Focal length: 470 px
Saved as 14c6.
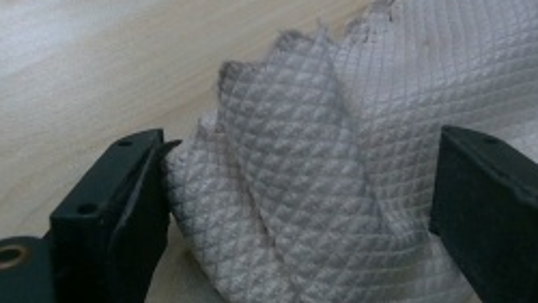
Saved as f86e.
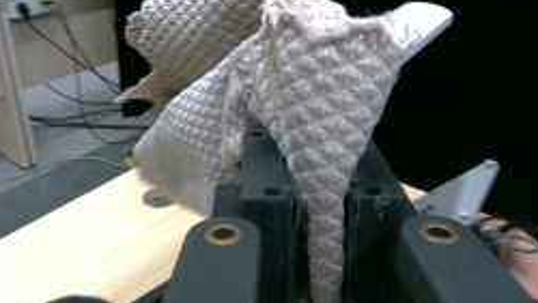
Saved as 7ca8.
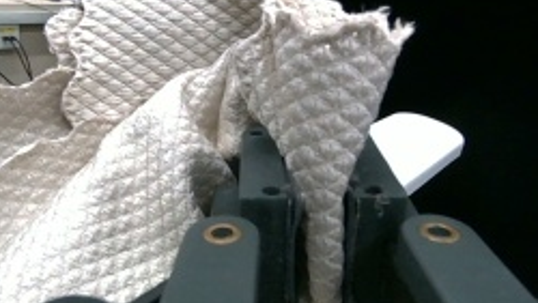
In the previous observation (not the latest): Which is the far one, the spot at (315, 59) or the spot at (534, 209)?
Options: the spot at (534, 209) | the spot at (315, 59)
the spot at (534, 209)
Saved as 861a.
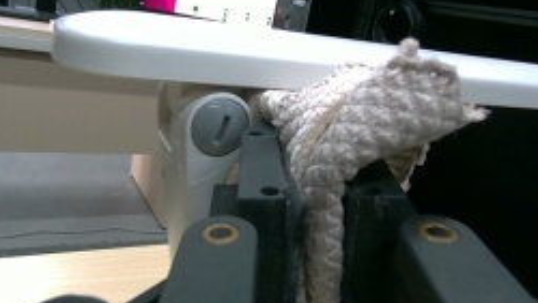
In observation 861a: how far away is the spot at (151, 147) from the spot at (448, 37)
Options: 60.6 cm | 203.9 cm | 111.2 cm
111.2 cm
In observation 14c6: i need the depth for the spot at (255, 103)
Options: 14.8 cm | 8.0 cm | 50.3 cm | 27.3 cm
8.0 cm
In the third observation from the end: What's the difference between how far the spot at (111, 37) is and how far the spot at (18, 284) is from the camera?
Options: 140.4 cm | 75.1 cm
140.4 cm
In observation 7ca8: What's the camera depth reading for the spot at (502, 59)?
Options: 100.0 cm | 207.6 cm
100.0 cm
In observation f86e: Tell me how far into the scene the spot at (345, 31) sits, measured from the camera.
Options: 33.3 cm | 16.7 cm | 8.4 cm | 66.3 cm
8.4 cm
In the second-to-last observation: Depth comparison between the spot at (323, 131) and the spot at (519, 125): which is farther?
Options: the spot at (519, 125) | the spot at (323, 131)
the spot at (519, 125)
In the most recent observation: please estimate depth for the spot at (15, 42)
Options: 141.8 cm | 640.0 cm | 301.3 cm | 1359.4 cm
141.8 cm
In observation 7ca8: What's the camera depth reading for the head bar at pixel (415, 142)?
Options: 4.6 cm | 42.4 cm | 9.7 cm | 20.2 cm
20.2 cm
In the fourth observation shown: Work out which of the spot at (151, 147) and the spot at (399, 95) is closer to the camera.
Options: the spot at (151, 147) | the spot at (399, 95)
the spot at (399, 95)
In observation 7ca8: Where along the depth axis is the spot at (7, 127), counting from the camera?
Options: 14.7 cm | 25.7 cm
14.7 cm
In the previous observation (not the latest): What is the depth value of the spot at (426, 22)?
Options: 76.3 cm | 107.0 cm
107.0 cm
